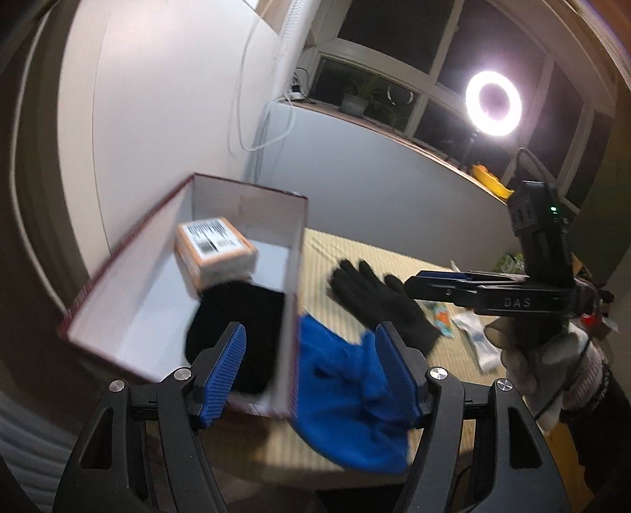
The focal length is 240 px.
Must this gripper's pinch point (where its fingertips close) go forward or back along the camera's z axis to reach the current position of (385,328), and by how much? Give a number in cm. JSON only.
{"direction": "back", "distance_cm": 2.6}

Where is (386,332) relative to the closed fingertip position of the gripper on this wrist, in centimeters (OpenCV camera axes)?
(3.4, -0.4, -2.9)

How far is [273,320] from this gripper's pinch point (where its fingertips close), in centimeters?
14.9

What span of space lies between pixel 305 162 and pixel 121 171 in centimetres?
60.4

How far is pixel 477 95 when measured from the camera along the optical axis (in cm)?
56.0

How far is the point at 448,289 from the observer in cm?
15.2

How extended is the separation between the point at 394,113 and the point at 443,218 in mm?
775

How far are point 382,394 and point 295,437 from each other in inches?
3.80

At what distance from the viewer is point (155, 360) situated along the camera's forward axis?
19.8 centimetres

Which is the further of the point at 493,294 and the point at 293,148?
the point at 293,148

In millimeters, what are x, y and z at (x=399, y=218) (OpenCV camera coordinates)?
(308, -151, 793)

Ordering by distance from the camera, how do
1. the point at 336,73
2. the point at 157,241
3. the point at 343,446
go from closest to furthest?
1. the point at 343,446
2. the point at 157,241
3. the point at 336,73

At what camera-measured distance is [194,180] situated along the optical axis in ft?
1.05

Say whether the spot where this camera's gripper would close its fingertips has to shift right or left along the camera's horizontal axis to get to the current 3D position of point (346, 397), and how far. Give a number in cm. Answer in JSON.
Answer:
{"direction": "right", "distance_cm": 3.6}

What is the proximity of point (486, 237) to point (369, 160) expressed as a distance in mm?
598

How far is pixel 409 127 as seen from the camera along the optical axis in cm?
119.2

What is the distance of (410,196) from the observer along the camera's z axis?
29.04 inches

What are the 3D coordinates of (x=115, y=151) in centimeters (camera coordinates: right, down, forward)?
(-16.6, -9.5, 14.0)

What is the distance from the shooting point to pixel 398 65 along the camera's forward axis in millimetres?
954

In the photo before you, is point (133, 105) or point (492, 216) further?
point (492, 216)

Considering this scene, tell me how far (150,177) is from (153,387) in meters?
0.24

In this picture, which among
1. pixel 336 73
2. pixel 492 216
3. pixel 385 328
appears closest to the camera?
pixel 385 328

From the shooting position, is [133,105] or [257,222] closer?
[133,105]

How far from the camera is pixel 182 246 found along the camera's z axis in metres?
0.29

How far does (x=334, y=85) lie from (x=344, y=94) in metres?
0.12

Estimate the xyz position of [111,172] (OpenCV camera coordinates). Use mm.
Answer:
(-171, -77, 145)

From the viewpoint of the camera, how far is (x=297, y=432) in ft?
0.63
